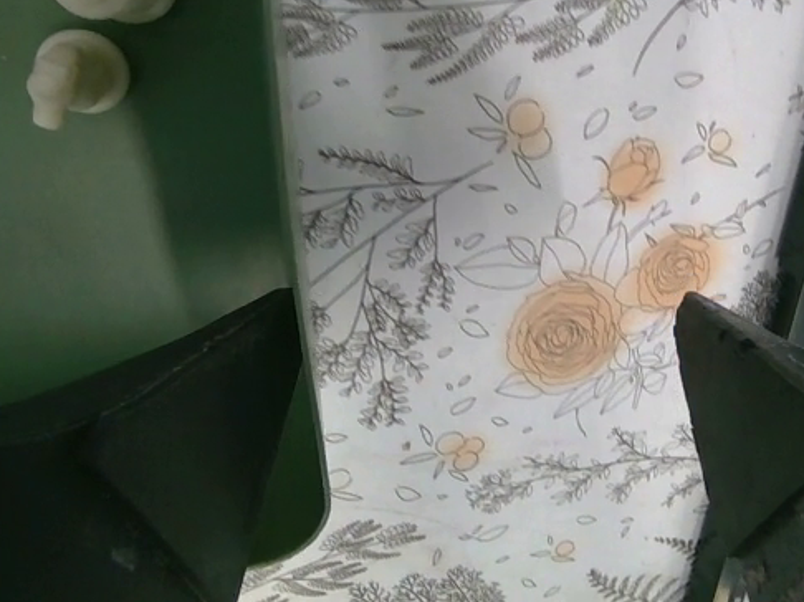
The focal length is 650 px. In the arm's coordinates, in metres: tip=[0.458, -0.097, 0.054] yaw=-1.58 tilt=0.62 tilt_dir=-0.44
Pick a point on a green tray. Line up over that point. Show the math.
Green tray: pixel (111, 234)
Where the gripper would land: (447, 249)
Error right in the picture: about -0.084 m
Error up in the picture: about 0.012 m
Picture right, in the arm's axes = (cos(yaw), sin(yaw)) = (cos(-1.58), sin(-1.58)) = (-0.009, -1.000)
Picture up, in the arm's axes = (-sin(yaw), cos(yaw)) = (1.000, -0.009)
Move = error right * picture right + error up * picture up = -0.084 * (-0.009, -1.000) + 0.012 * (1.000, -0.009) = (0.013, 0.084) m
Target = tip + move = (0.458, -0.097) + (0.013, 0.084) = (0.471, -0.013) m
Distance to move = sqrt(0.013^2 + 0.084^2) = 0.085 m
Lined up to begin with (within 0.02 m)? 0.085 >= 0.02, so no
